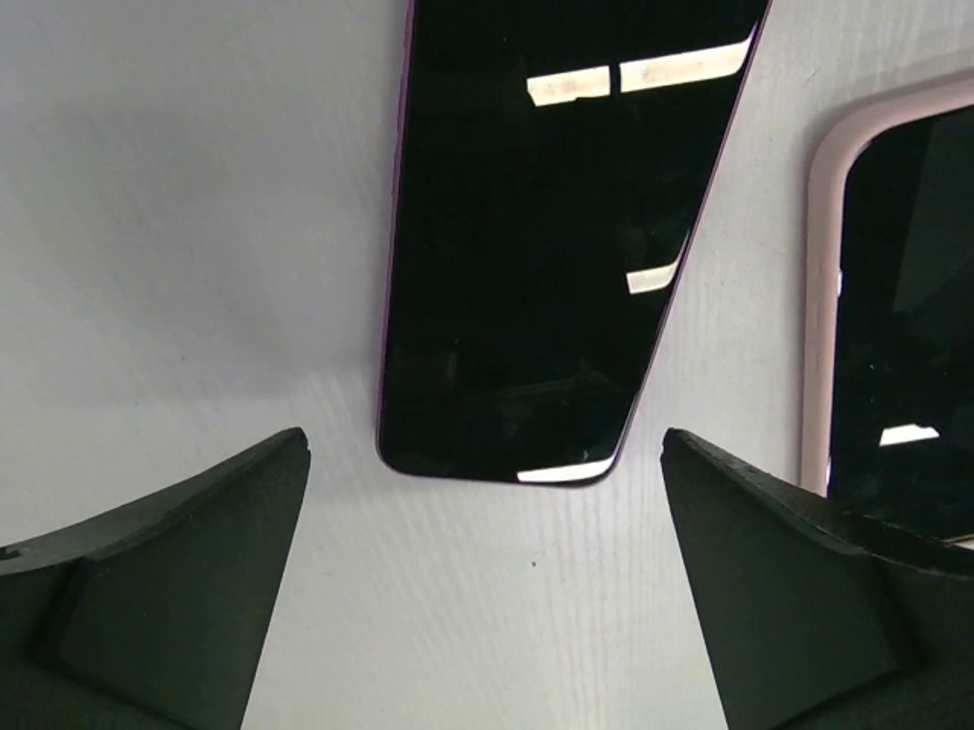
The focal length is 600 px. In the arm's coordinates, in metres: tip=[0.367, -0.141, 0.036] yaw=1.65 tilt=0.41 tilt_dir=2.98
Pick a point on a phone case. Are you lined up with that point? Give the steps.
Phone case: pixel (863, 125)
Going straight down, the gripper lands at: (478, 406)
Error right in the picture: about 0.089 m
Error up in the picture: about 0.072 m
Picture right, in the arm's axes = (cos(yaw), sin(yaw)) = (cos(1.65), sin(1.65)) = (-0.079, 0.997)
Picture up, in the arm's axes = (-sin(yaw), cos(yaw)) = (-0.997, -0.079)
Move = error right * picture right + error up * picture up = 0.089 * (-0.079, 0.997) + 0.072 * (-0.997, -0.079) = (-0.079, 0.083) m
Goal = tip + move = (0.367, -0.141) + (-0.079, 0.083) = (0.288, -0.058) m
Distance to move = sqrt((-0.079)^2 + 0.083^2) = 0.115 m
Lined up (within 0.02 m)? 0.115 >= 0.02, so no
